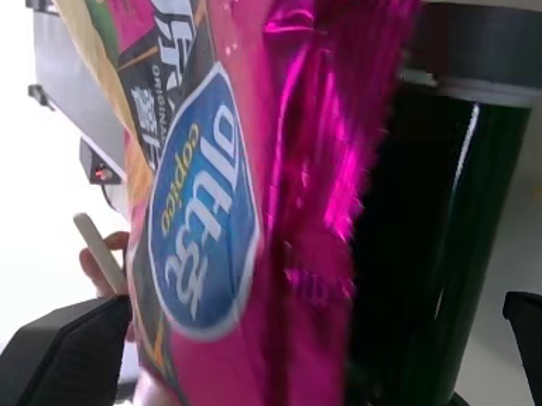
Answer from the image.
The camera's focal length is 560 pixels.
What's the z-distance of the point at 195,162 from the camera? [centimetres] 9.8 centimetres.
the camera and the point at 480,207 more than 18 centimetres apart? No.
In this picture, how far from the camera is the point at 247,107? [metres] 0.070 metres.
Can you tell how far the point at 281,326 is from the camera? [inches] 2.7 inches.
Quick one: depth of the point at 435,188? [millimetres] 92 millimetres.
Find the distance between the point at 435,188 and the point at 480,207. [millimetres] 9 millimetres.
